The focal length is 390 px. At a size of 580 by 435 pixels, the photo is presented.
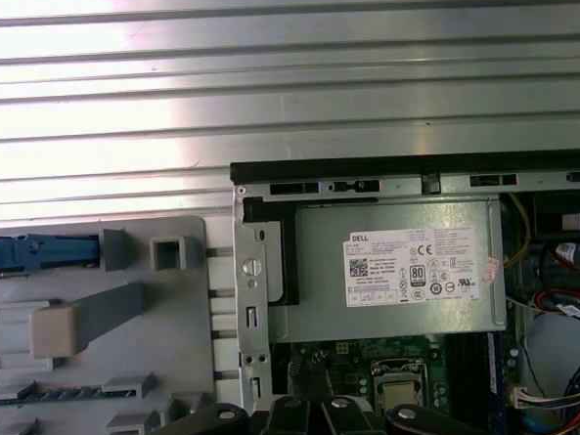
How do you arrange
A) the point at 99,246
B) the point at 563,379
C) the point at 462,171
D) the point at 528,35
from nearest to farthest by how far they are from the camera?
1. the point at 462,171
2. the point at 99,246
3. the point at 563,379
4. the point at 528,35

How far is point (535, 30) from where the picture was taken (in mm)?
395

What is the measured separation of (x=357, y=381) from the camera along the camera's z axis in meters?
0.35

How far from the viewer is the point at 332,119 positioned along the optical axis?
38.5 cm

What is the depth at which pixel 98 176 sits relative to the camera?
14.76 inches

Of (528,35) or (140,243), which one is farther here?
(528,35)

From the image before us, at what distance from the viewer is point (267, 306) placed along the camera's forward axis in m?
0.20

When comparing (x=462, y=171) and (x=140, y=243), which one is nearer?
(x=462, y=171)

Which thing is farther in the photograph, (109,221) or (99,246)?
(109,221)

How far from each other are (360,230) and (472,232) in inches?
2.58

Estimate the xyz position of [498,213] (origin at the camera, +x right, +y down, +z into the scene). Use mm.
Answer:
(121, -2, 225)

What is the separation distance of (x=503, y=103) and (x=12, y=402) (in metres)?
0.54

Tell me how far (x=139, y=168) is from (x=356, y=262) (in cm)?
25.3

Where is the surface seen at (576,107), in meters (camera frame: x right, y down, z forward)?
(0.289, -0.111, 0.392)

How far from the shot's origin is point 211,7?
0.39m

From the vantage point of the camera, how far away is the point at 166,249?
1.136 feet

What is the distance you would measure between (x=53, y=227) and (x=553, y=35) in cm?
53.2

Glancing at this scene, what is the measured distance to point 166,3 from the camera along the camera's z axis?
15.13 inches

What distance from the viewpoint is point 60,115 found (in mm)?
376

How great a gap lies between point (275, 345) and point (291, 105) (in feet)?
0.81

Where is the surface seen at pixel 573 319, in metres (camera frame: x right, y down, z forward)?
(0.270, 0.097, 0.366)

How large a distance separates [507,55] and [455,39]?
0.180 ft

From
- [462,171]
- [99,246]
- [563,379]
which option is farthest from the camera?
[563,379]
